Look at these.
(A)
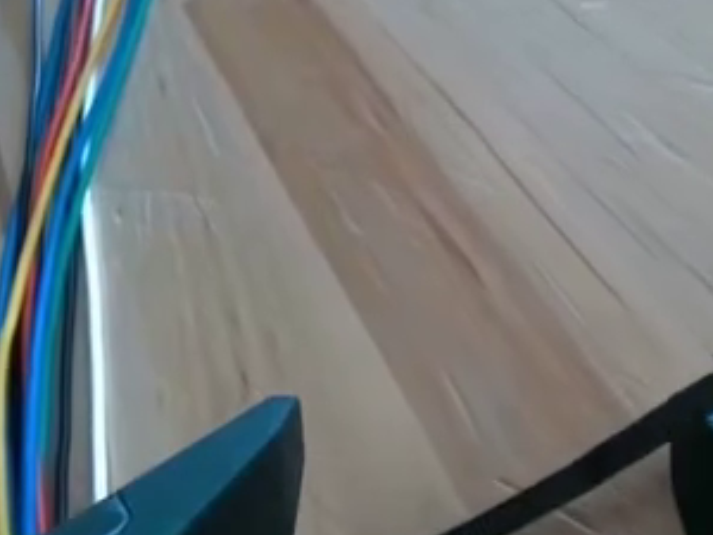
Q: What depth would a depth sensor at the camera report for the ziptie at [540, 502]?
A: 10.2 centimeters
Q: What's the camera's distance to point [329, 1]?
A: 17.1 centimeters
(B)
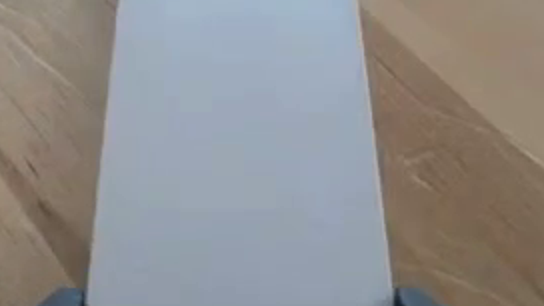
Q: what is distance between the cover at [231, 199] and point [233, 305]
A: 1.9 centimeters
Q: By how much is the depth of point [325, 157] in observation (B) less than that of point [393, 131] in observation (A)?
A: 3.0 centimeters
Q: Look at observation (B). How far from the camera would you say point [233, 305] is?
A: 9.9 centimeters
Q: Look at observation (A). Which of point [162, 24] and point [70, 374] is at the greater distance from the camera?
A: Point [162, 24]
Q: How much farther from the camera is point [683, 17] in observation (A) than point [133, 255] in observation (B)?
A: 2.6 centimeters
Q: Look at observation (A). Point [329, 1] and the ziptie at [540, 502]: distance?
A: 11.7 centimeters
